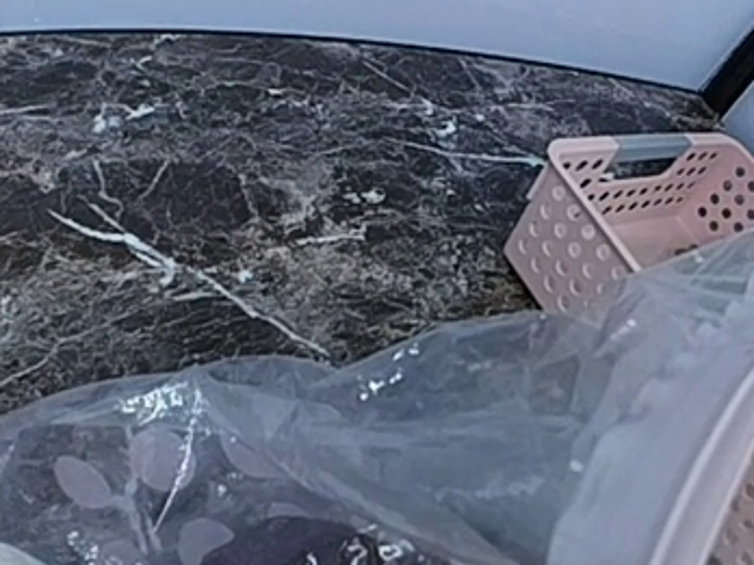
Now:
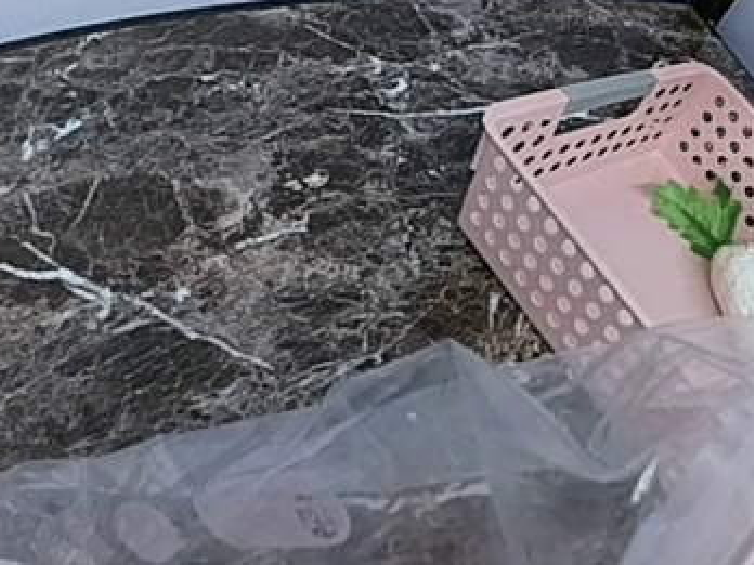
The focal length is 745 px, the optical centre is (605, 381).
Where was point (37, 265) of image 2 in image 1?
[103, 226]
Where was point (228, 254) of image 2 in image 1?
[290, 247]
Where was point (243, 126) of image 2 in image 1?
[307, 139]
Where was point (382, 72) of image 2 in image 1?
[433, 114]
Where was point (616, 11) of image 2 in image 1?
[637, 93]
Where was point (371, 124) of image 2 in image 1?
[423, 157]
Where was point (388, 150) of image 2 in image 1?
[439, 181]
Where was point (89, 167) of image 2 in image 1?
[160, 149]
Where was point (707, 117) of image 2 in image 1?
[727, 186]
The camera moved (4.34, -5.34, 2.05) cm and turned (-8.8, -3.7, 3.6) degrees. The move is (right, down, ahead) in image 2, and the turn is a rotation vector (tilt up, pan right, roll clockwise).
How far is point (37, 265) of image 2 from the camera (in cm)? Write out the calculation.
Same point in image 1: (103, 226)
Lens distortion: too large to triangulate
Depth ≈ 29.6 cm
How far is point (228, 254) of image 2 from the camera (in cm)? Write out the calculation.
Same point in image 1: (290, 247)
Lens distortion: too large to triangulate
Depth ≈ 35.0 cm
